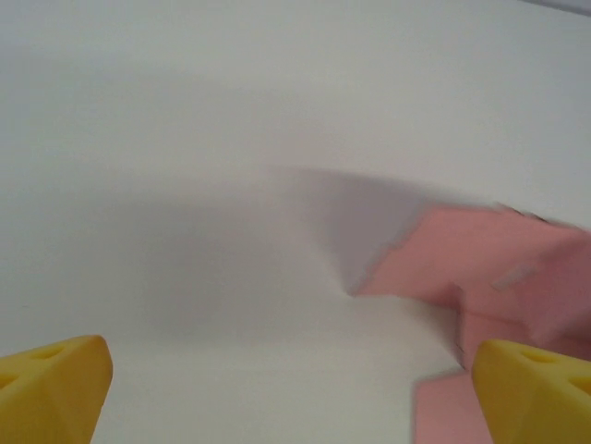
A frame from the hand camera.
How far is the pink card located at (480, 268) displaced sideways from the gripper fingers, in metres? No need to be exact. 0.11m right
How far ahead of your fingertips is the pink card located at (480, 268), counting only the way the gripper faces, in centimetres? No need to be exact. 11cm
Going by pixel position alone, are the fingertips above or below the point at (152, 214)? below
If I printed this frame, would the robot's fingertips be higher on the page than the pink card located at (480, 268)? no
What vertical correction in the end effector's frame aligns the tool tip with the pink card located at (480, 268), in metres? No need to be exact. 0.05m down
